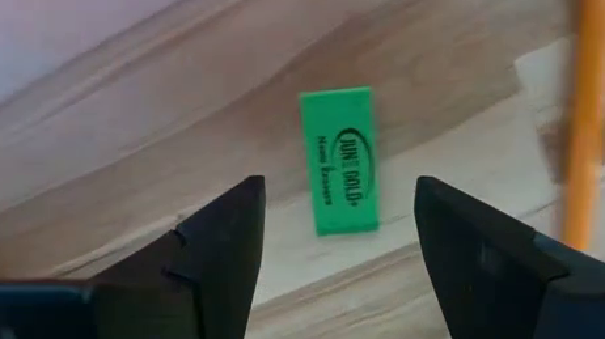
Input: Let's figure out how wide the green eraser is.
Output: around 0.021 m
Input: Distance from the orange pencil at pixel (591, 55) to the green eraser at pixel (338, 159)?
Output: around 0.078 m
